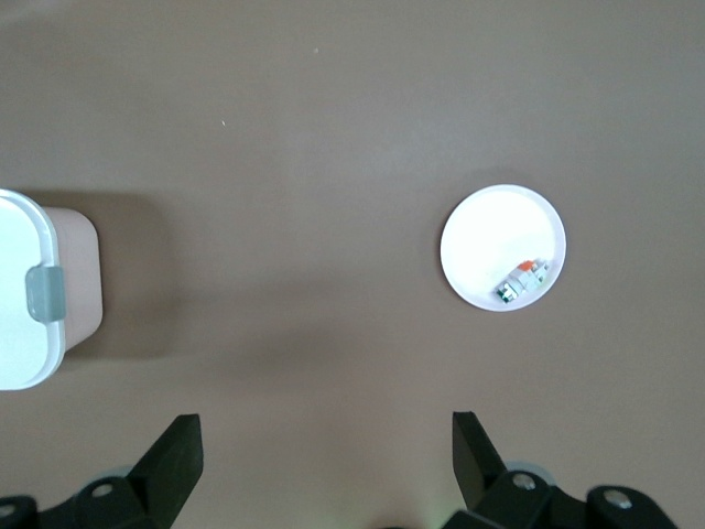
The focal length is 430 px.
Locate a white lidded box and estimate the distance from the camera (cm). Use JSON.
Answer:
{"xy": [22, 299], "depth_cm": 49.1}

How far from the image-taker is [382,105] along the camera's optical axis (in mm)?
610

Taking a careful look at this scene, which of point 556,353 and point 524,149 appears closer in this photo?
point 524,149

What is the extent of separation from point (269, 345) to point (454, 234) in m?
0.327

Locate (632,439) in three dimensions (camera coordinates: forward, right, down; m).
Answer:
(0.682, 0.449, 0.279)

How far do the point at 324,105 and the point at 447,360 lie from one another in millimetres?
425

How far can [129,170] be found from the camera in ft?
2.036

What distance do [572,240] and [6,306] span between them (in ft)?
2.470

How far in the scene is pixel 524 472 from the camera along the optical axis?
108mm

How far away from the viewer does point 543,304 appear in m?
0.651

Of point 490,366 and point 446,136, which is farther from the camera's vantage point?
point 490,366

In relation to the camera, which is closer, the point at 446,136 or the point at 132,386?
the point at 446,136

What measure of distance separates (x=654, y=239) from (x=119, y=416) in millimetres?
874

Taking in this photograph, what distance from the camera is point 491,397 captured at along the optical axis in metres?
0.671

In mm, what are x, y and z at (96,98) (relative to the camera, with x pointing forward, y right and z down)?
(606, -371, -241)

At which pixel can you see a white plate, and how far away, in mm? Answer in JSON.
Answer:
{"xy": [479, 226], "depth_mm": 629}

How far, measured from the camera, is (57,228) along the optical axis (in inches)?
20.32

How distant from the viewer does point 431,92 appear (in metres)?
0.608

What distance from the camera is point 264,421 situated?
675mm
